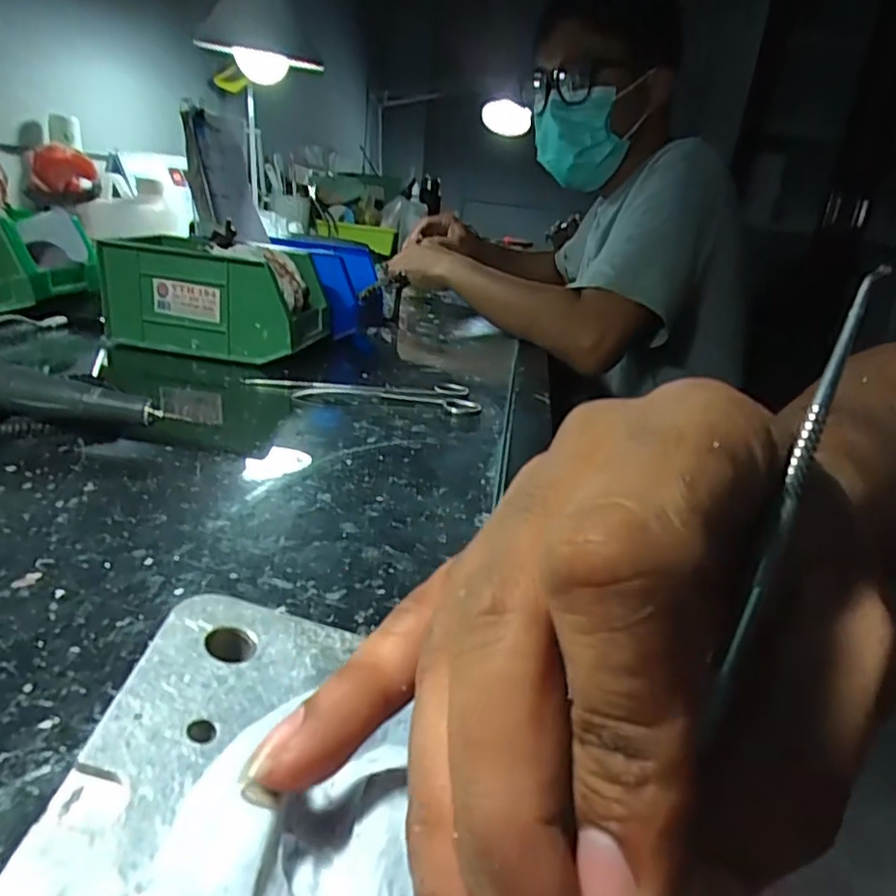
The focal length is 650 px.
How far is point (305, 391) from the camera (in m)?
0.493
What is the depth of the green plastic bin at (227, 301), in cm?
57.6
